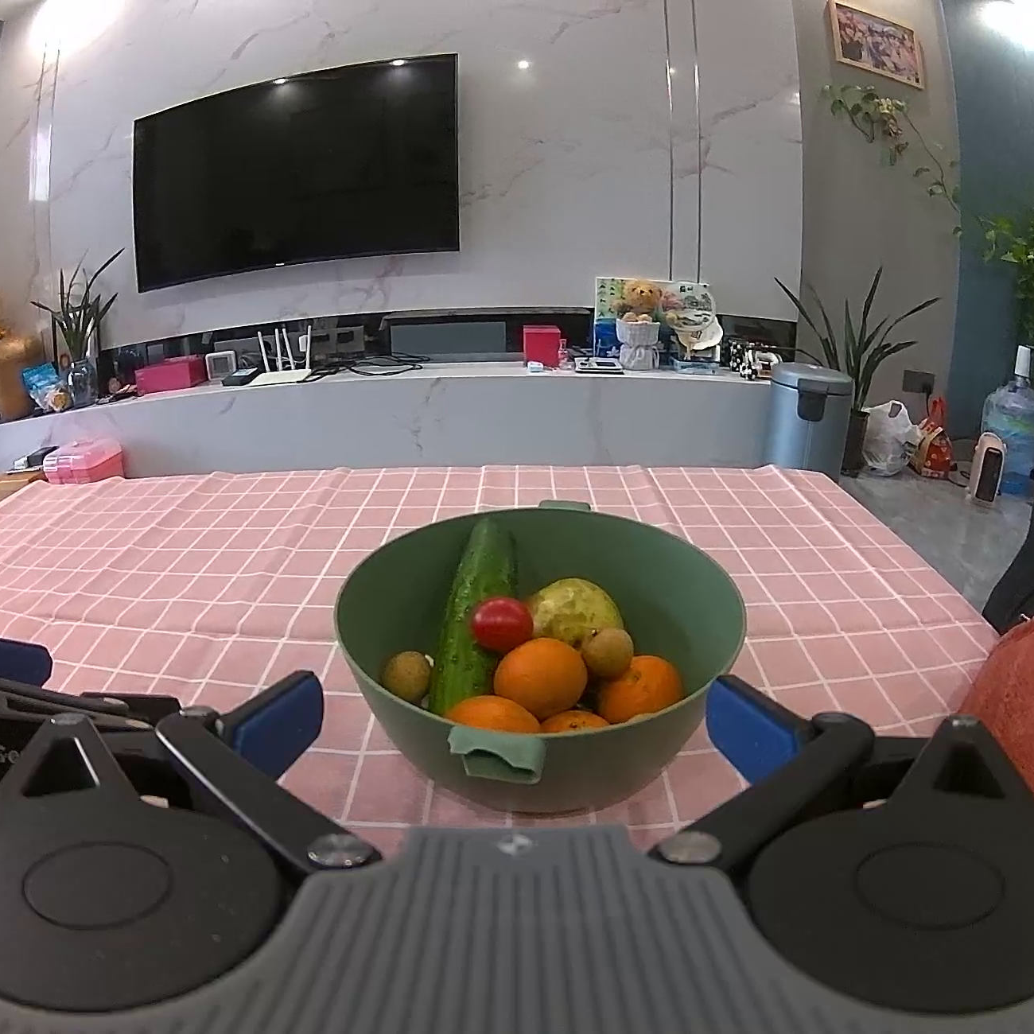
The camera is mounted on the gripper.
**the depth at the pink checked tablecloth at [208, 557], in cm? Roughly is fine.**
48 centimetres

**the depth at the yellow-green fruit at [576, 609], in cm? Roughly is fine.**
30 centimetres

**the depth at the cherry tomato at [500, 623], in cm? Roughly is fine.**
28 centimetres

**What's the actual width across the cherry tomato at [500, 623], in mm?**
29 millimetres

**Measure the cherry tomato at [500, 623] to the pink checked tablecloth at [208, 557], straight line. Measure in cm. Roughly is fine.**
34 centimetres

